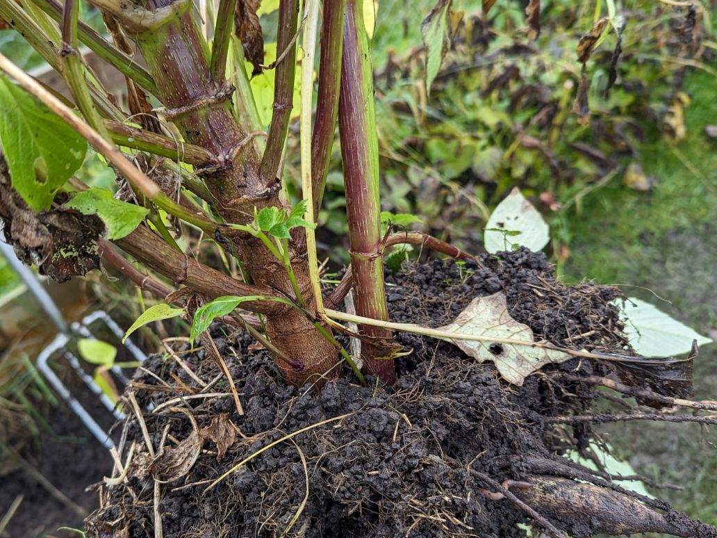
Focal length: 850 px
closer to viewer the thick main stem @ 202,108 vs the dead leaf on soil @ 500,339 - The thick main stem
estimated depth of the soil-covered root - 38.5cm
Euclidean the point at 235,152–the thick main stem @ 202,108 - 2.3cm
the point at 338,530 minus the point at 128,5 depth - 8.2cm
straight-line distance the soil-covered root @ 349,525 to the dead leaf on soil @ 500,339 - 11.0cm
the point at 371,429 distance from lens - 37.8cm
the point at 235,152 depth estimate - 34.6cm
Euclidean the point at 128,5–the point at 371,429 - 20.1cm
